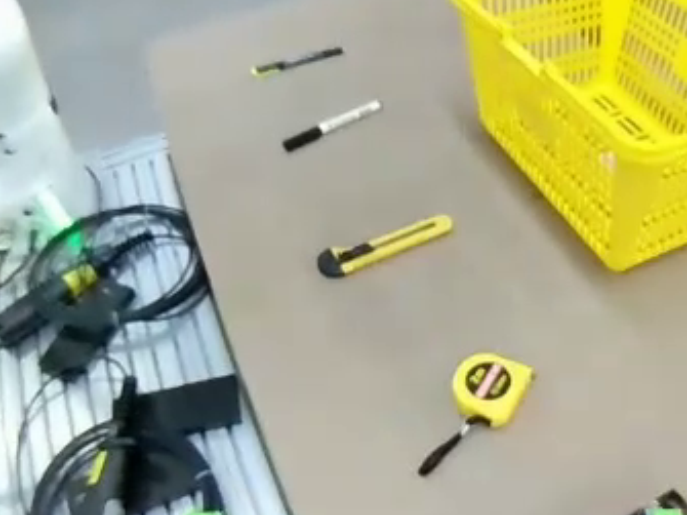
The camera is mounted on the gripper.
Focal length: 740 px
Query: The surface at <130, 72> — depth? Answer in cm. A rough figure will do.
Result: Roughly 281 centimetres from the viewpoint.
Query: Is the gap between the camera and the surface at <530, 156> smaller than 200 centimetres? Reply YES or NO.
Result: YES
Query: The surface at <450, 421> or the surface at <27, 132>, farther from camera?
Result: The surface at <27, 132> is the more distant one.
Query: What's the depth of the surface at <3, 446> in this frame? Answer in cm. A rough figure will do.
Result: It's roughly 82 centimetres from the lens.
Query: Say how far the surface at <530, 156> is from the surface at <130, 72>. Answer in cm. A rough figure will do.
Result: roughly 238 centimetres
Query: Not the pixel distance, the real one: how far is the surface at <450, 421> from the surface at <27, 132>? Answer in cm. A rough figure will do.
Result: Estimated: 67 centimetres.
